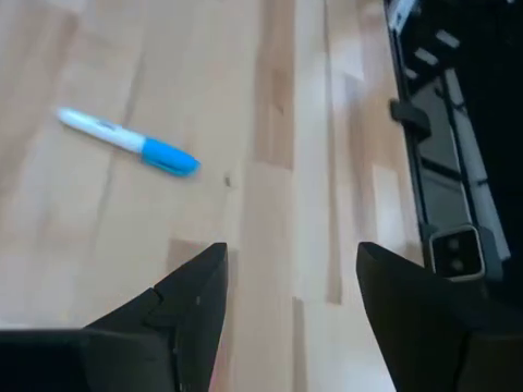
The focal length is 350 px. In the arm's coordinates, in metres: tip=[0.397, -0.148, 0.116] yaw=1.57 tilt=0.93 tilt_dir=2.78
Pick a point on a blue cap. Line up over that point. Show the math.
Blue cap: pixel (168, 158)
Going straight down, the gripper lands at: (190, 322)
Gap right in the image ≈ -0.030 m
Gap up in the image ≈ 0.097 m
Image right, in the arm's axes = (cos(yaw), sin(yaw)) = (cos(1.57), sin(1.57)) = (0.001, 1.000)
Image up, in the arm's axes = (-sin(yaw), cos(yaw)) = (-1.000, 0.001)
Move = gap right × image right + gap up × image up = -0.030 × (0.001, 1.000) + 0.097 × (-1.000, 0.001) = (-0.097, -0.030) m
Target = tip + move = (0.397, -0.148) + (-0.097, -0.030) = (0.300, -0.178) m
Distance to move = √((-0.097)² + (-0.030)²) = 0.102 m
Lined up before the move (within 0.02 m)? 0.102 ≥ 0.02, so no
